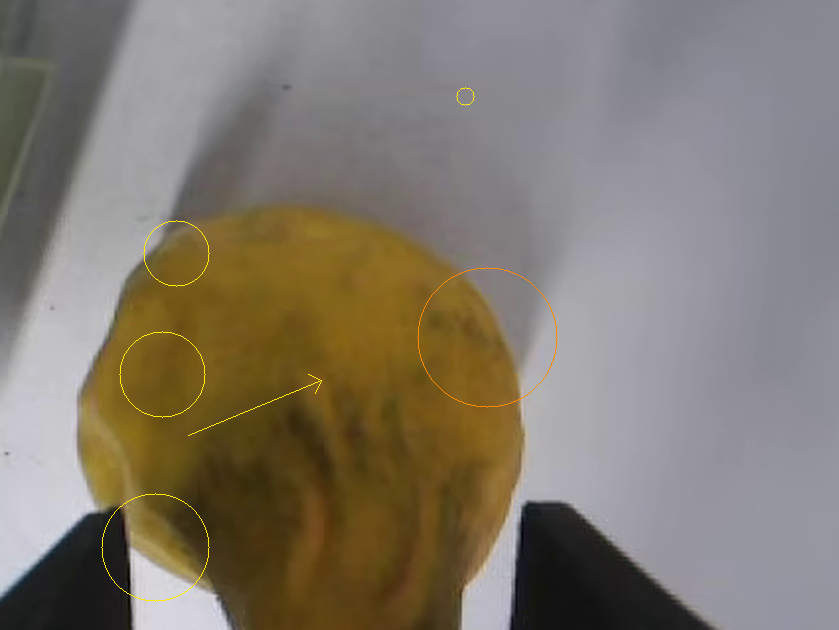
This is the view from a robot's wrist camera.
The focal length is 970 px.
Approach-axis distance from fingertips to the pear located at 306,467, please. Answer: Around 0.4 in forward.
